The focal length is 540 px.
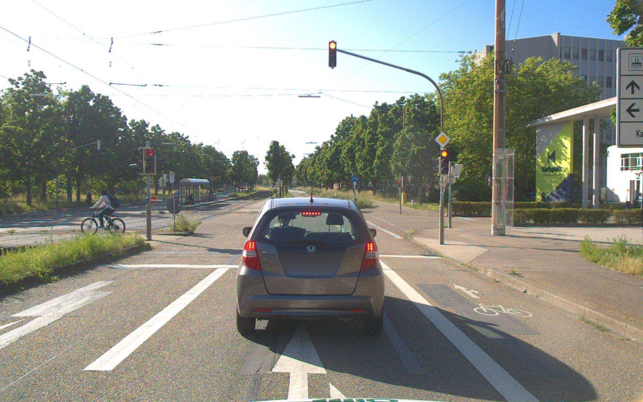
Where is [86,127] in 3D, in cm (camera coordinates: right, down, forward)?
(-2853, -802, 6431)

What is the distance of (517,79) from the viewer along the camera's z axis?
5371 centimetres

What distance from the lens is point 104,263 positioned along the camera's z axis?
12.6 meters

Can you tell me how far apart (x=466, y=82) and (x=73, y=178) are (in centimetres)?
5335

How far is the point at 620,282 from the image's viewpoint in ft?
32.4

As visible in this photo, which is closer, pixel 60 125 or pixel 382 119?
pixel 60 125

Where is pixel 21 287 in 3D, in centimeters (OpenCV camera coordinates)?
(-502, 142, 891)

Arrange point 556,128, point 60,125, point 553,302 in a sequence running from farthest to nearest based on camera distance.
point 60,125
point 556,128
point 553,302

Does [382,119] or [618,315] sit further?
[382,119]

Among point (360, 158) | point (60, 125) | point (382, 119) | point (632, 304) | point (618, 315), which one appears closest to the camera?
point (618, 315)

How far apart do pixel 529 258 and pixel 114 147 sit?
234 feet

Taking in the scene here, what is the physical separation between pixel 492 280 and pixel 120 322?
7.16 meters

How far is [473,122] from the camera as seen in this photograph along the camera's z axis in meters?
54.3

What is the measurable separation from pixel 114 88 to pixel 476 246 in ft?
48.7

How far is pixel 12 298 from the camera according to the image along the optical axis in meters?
8.10

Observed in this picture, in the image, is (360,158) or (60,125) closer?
(60,125)

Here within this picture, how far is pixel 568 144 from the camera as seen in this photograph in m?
48.7

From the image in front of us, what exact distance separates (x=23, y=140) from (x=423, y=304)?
48210 millimetres

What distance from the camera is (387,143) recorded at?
6610 cm

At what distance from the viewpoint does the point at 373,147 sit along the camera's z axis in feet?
247

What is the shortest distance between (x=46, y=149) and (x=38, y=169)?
2.87 metres

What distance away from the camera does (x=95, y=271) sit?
1119 cm

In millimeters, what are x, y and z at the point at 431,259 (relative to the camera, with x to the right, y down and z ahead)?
(2778, 1559, 14411)
